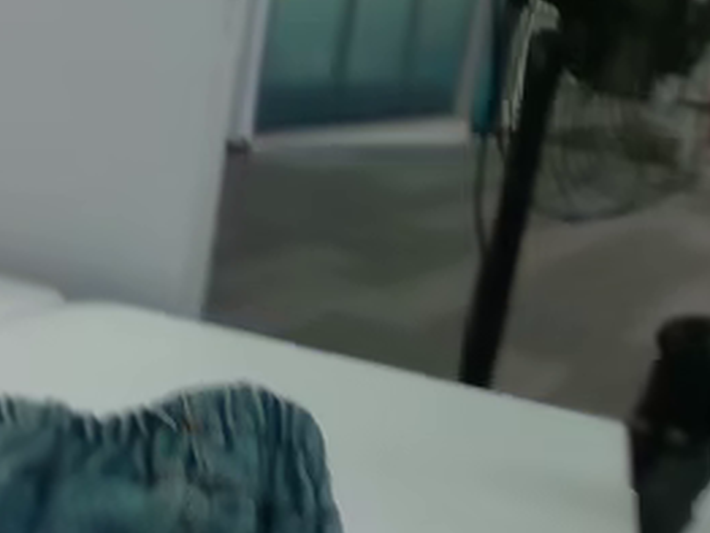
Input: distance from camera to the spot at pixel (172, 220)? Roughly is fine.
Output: ~1.0 m
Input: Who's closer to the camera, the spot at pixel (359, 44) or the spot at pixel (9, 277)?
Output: the spot at pixel (9, 277)
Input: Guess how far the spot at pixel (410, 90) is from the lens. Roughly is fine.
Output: ~6.5 m
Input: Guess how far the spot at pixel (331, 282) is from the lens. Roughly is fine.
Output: ~4.0 m
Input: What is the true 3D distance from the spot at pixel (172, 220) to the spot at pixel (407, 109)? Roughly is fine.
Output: ~5.6 m
